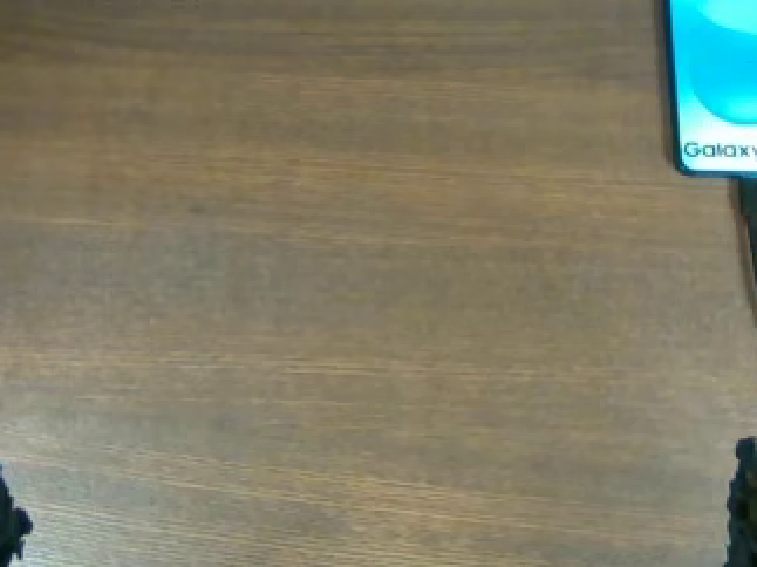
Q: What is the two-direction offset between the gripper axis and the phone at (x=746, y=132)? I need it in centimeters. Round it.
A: 20 centimeters to the right and 6 centimeters down
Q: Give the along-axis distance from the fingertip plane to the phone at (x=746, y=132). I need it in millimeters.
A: roughly 316 millimeters
